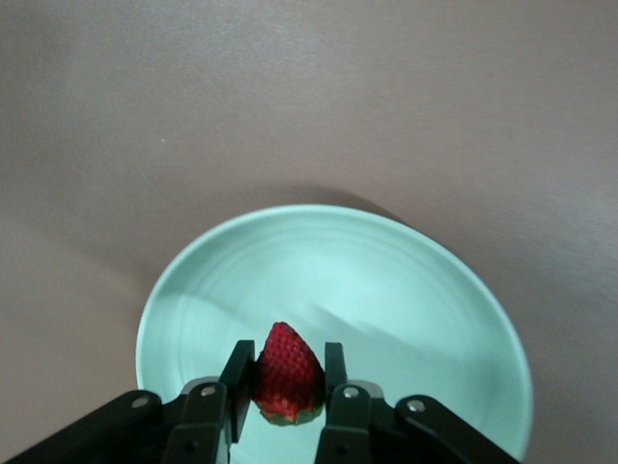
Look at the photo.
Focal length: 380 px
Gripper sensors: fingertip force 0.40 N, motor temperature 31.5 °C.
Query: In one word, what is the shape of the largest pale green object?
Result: Round
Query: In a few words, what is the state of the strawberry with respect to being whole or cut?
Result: Whole and uncut
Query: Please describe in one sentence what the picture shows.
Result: A black two-fingered gripper has a red strawberry between its fingers above a pale green plate on a plain greyish-brown surface.
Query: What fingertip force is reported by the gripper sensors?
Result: The reported fingertip force is 0.40 N.
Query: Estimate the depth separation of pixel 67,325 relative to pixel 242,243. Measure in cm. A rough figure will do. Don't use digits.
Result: five centimetres
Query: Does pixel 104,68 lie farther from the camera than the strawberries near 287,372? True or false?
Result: true
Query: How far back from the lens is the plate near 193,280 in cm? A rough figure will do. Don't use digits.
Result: nineteen centimetres
